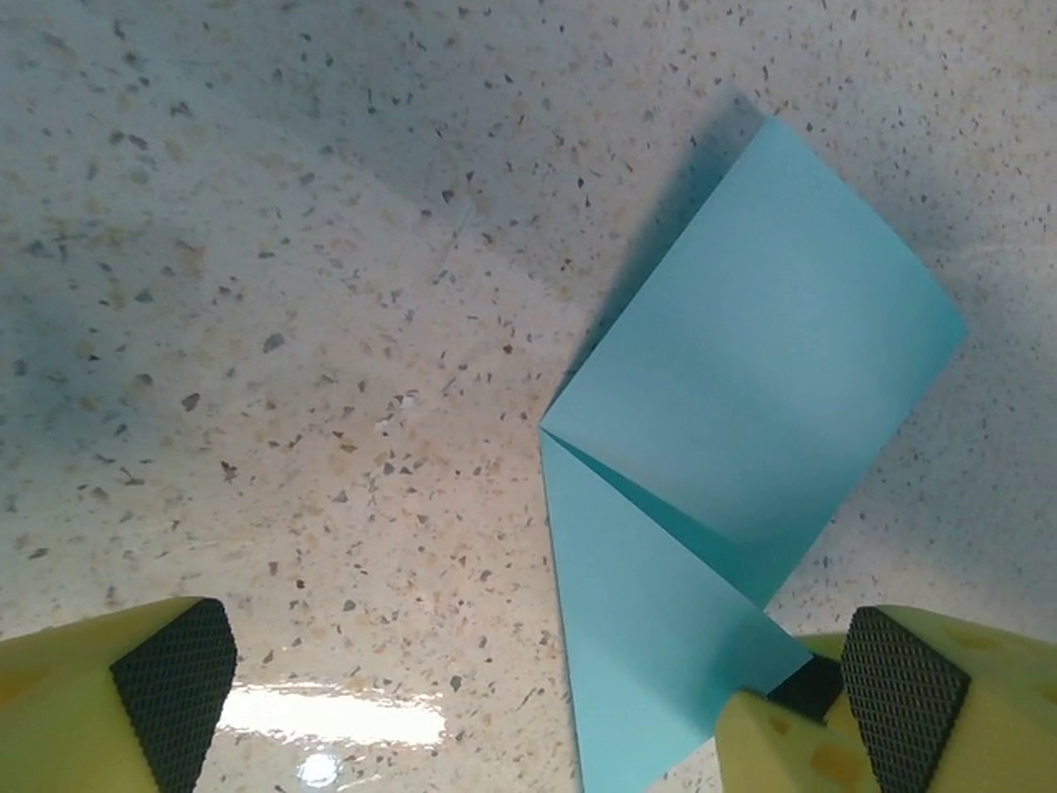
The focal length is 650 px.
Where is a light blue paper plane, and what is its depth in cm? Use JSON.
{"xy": [786, 334], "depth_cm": 18.8}
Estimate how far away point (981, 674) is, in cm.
6.8
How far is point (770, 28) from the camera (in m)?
0.187
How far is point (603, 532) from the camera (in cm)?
17.2
